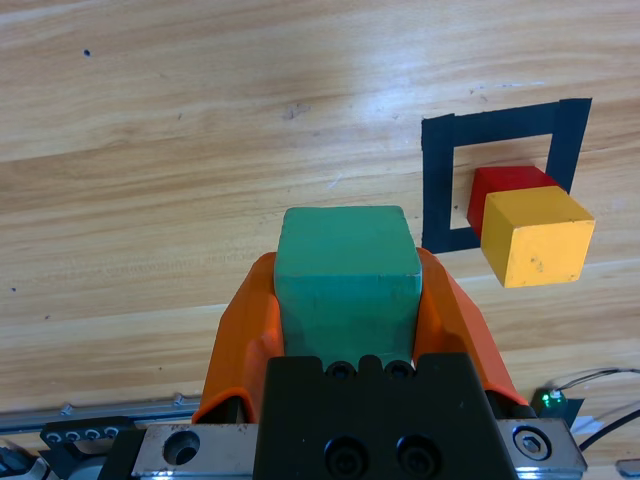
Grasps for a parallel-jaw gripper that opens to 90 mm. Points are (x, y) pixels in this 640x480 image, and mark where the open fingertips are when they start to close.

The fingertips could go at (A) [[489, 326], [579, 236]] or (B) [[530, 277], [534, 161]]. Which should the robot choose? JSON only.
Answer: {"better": "B", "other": "slips"}

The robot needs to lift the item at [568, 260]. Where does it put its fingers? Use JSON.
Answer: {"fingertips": [[471, 262], [571, 177]]}

